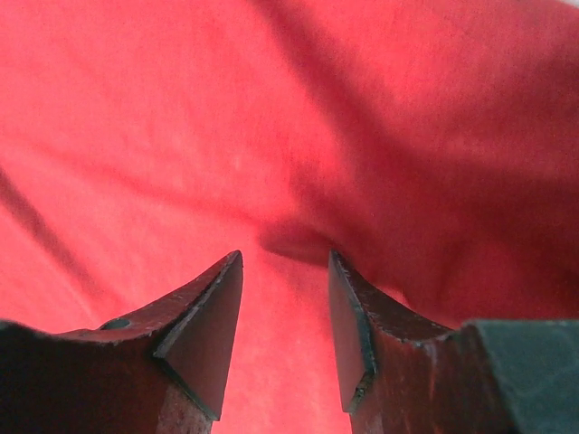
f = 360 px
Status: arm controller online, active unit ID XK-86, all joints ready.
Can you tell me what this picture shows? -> Two dark gripper fingers reach in from the bottom of the view over a wrinkled red cloth that fills most of the picture.
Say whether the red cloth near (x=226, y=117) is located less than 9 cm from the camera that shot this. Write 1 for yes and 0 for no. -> 0
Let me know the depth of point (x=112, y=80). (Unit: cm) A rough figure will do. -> 15
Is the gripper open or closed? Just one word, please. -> Open
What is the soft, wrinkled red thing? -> A piece of red cloth
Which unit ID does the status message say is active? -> XK-86
